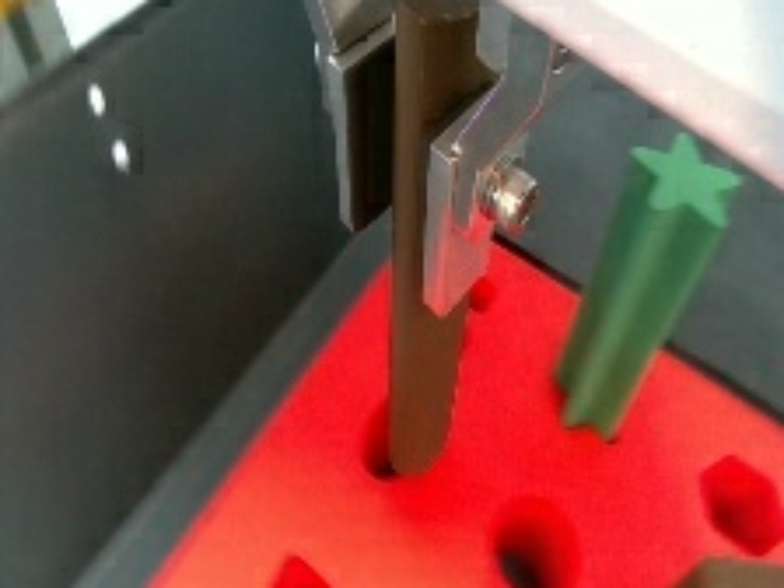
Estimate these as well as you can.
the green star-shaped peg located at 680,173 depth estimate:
179 mm
